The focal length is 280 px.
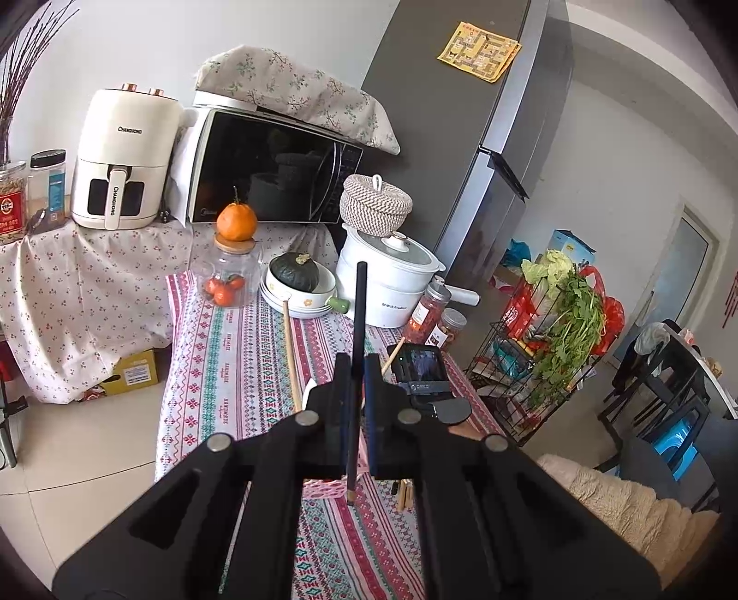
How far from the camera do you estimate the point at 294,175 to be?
0.643m

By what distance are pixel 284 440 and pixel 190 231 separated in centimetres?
62.8

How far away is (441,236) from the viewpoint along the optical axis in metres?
0.815

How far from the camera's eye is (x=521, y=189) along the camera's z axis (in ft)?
3.336

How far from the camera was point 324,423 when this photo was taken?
80 millimetres

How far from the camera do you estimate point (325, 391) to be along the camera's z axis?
3.79 inches

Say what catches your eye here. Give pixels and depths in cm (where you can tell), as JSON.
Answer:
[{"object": "wooden stick", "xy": [291, 356]}, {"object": "black chopstick", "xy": [358, 319]}, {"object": "fridge", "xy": [452, 139], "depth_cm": 73.1}, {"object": "patterned tablecloth", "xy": [222, 369], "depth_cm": 39.3}]

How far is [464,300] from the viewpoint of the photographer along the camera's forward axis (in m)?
0.762

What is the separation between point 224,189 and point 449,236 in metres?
0.618

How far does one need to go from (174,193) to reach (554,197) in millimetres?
3180

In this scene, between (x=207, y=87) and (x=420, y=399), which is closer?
(x=420, y=399)

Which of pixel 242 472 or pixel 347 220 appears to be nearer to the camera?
pixel 242 472

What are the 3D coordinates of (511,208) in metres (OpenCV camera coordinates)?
(0.664, -0.351, 1.048)

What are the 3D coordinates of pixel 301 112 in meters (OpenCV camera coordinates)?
(-0.119, -0.384, 0.519)

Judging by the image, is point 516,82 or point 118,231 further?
point 516,82

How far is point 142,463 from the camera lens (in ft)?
1.338

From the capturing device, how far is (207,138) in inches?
16.89

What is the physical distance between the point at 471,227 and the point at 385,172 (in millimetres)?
347
